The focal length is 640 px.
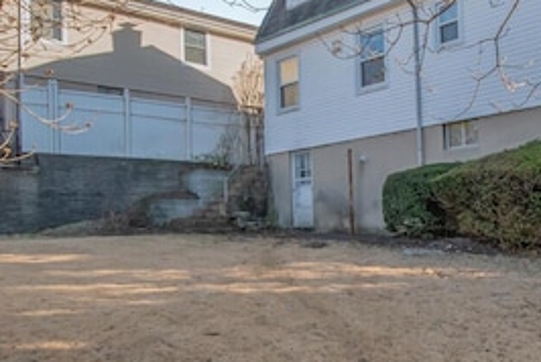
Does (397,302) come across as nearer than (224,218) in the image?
Yes

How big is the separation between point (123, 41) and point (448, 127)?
10.7 meters

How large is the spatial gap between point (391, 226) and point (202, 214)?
22.0ft

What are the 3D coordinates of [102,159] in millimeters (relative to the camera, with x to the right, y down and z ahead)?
(-4252, -545, 17313)

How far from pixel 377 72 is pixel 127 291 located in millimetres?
8621

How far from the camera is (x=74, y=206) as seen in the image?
16.8 metres

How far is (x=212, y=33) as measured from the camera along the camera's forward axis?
68.5 ft

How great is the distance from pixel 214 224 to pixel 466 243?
778cm

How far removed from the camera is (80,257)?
9478mm

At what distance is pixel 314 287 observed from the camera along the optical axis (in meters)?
6.63

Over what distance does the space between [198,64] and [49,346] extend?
1665cm

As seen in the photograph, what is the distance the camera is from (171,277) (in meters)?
7.35

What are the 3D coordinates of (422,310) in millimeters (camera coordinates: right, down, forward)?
(1329, 1125, 5383)

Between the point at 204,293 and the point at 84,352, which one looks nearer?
the point at 84,352

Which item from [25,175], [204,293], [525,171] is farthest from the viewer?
[25,175]

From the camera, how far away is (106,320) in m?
5.42

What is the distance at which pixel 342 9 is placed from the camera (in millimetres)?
13908

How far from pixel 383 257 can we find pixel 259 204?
841 cm

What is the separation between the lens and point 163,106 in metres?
18.7

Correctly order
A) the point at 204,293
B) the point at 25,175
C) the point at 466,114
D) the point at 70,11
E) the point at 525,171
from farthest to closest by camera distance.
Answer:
the point at 25,175
the point at 466,114
the point at 525,171
the point at 204,293
the point at 70,11

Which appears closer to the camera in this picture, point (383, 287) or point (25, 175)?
point (383, 287)

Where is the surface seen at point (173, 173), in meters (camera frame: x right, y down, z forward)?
(-2.61, -0.19, 18.37)

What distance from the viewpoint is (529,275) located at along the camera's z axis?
6610mm
